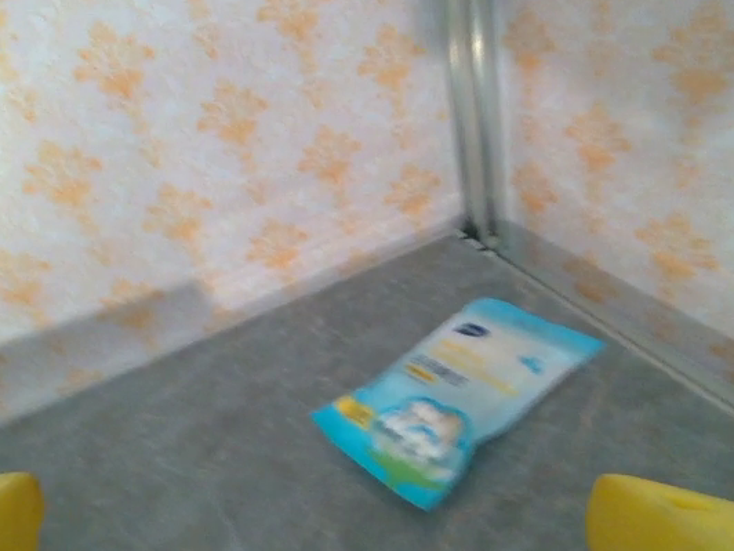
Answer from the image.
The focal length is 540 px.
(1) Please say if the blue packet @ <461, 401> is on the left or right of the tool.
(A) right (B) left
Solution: (A)
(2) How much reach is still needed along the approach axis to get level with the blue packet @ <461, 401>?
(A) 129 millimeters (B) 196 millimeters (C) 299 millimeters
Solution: (B)
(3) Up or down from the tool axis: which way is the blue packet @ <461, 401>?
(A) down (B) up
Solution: (A)
